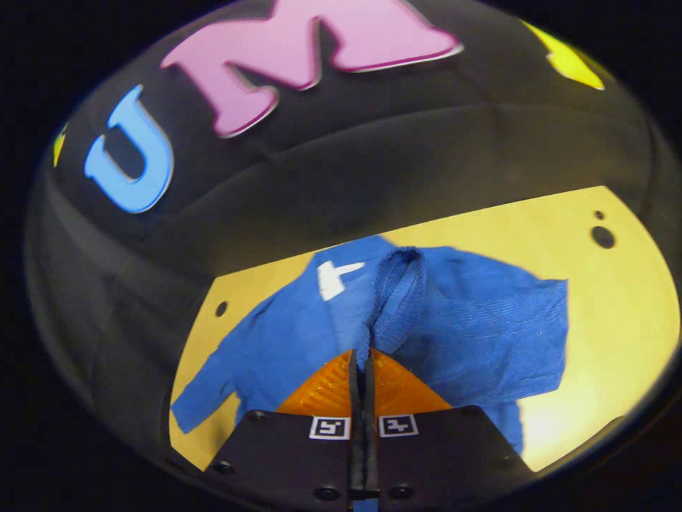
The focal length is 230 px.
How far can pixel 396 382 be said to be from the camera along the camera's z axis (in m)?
0.09

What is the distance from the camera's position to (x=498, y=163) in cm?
32.6

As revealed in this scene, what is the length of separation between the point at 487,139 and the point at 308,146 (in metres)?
0.32

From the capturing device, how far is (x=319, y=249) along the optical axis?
1.821 feet

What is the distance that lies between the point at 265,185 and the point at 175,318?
0.68 meters

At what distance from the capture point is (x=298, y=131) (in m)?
0.32

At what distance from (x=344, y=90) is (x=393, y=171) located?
0.19 meters

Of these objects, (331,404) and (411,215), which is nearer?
(331,404)

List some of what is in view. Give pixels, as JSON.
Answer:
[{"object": "blue garment", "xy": [299, 334]}, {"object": "yellow counter", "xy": [619, 299]}]

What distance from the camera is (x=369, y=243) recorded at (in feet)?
1.48

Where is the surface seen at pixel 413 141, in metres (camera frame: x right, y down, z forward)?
(0.118, -0.220, 0.323)

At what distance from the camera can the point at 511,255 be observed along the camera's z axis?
287 millimetres

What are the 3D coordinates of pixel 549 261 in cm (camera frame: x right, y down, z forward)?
(31.9, 0.6, 24.0)

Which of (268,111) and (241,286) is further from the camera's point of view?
(241,286)

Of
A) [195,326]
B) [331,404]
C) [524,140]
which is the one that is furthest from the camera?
[195,326]

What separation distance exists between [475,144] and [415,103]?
137mm

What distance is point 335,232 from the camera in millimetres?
508

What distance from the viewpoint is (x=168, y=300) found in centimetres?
61.2
